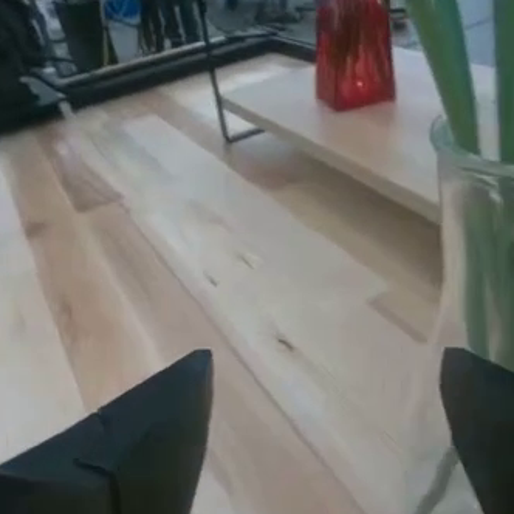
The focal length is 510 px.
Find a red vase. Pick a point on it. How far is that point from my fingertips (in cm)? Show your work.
Where the fingertips would meet: at (329, 366), depth ≈ 10.9 cm
Red vase: at (356, 79), depth ≈ 38.3 cm
Forward = object depth − fingertip depth = 38.3 − 10.9 = 27.4 cm
Right of the fingertips ≈ 4.8 cm
Down from the fingertips ≈ -17.2 cm
Straight-line distance = √(forward² + right² + down²) = √(27.4² + 4.8² + (-17.2)²) = 32.7 cm
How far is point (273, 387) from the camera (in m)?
0.242
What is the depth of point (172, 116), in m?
0.570
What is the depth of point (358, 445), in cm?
21.1
